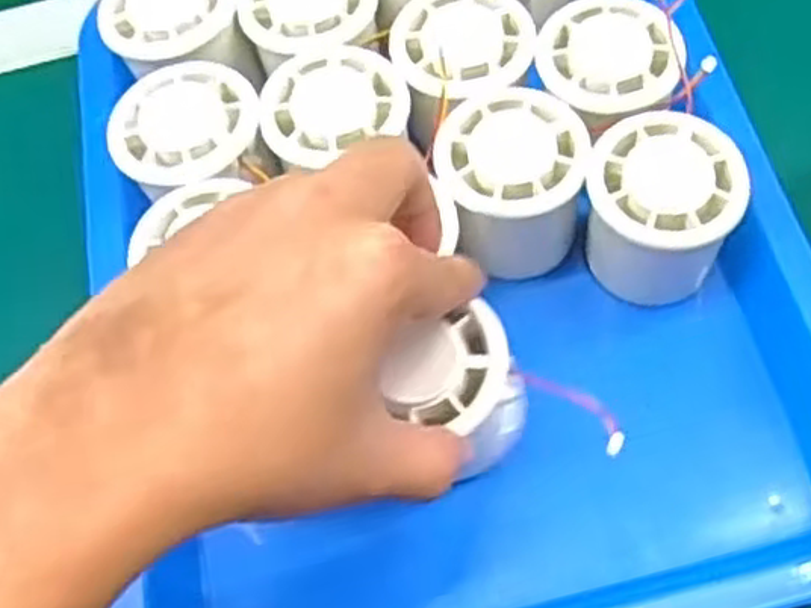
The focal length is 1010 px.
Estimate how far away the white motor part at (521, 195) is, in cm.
39.6
